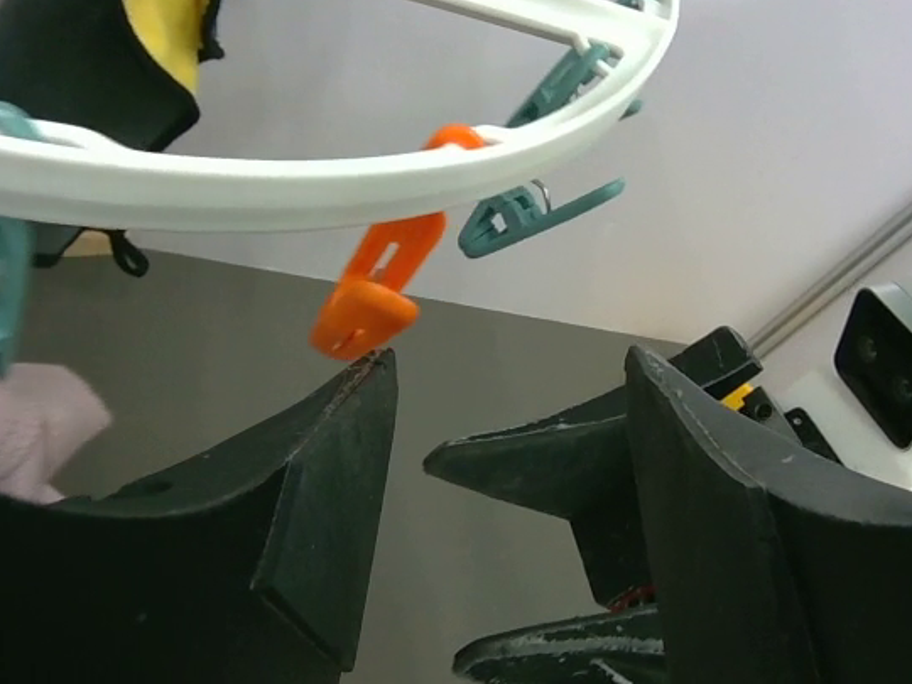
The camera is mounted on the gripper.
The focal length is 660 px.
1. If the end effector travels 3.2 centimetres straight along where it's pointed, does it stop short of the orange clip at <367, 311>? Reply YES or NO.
NO
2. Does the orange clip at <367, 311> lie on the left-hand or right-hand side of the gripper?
left
